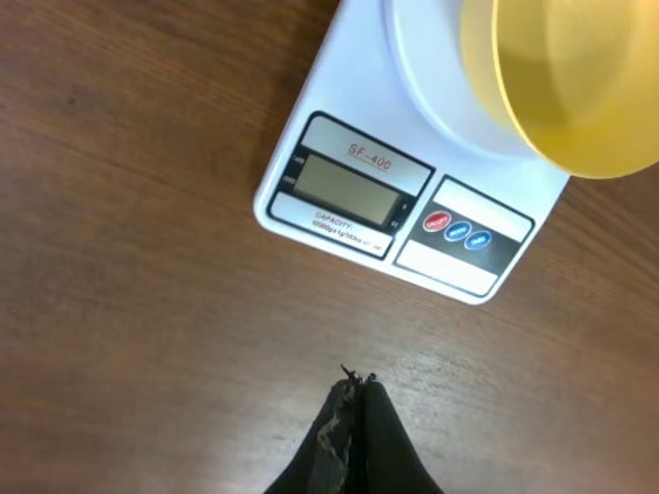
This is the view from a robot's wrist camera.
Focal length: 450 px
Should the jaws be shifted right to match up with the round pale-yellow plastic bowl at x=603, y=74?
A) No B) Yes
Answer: B
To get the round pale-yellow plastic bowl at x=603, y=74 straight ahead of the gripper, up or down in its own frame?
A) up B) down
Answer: A
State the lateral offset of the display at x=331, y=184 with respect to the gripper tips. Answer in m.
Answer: left: 0.017 m
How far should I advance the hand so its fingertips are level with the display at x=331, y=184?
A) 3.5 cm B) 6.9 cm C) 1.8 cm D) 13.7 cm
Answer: D
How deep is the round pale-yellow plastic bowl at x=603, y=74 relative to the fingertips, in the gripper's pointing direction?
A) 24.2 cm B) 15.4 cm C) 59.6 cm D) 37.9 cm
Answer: B
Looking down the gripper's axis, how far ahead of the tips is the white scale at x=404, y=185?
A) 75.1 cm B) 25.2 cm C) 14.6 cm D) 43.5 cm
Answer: C
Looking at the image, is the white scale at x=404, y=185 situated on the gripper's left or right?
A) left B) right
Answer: B
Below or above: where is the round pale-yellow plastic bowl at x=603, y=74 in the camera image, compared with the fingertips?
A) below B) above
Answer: B
